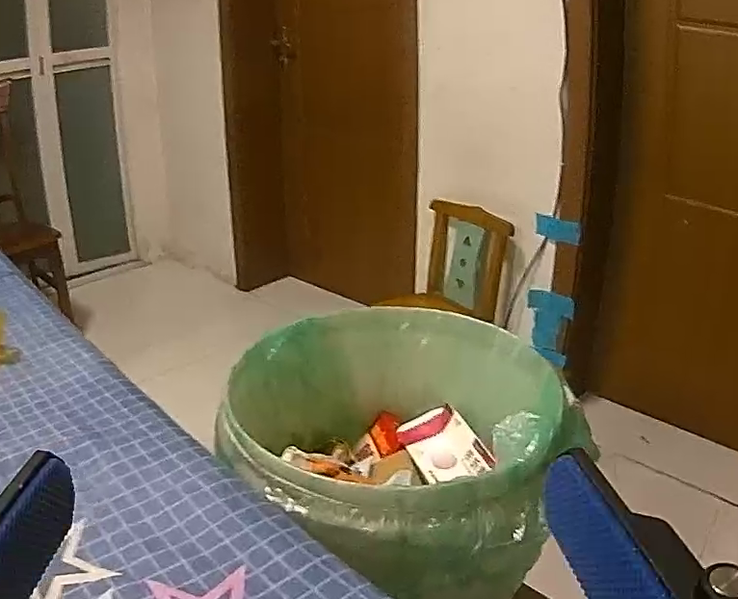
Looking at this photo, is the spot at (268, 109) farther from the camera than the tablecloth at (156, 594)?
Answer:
Yes
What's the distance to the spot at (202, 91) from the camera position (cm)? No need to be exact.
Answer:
Its depth is about 209 centimeters.
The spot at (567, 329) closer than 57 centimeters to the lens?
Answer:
No
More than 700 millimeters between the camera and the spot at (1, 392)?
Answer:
No
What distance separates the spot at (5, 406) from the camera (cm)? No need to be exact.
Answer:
It's about 34 centimeters away.
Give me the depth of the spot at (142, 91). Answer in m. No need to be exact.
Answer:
I'd estimate 2.31 meters.
